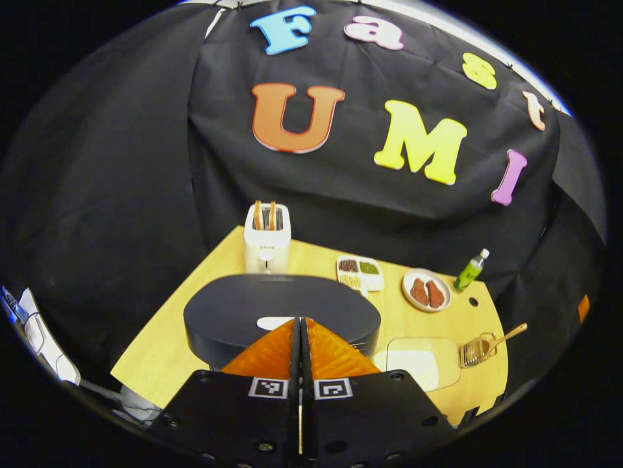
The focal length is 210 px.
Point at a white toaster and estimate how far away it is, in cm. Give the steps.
Pixel: (266, 240)
Opposite edges: (243, 237), (291, 237)
Span in pixels = 291 - 243 = 48 px
Actual span: about 11.3 cm
Depth = focal length * actual span / span in pixels = 210 * 11.3 / 48 = 49.4 cm
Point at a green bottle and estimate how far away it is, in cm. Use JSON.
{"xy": [470, 270], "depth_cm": 52.4}
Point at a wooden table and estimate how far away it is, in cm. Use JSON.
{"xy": [165, 351], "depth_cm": 30.9}
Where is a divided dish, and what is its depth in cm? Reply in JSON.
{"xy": [360, 273], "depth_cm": 62.6}
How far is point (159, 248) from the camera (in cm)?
69.4
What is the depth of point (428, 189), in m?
0.65
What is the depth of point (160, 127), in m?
0.49
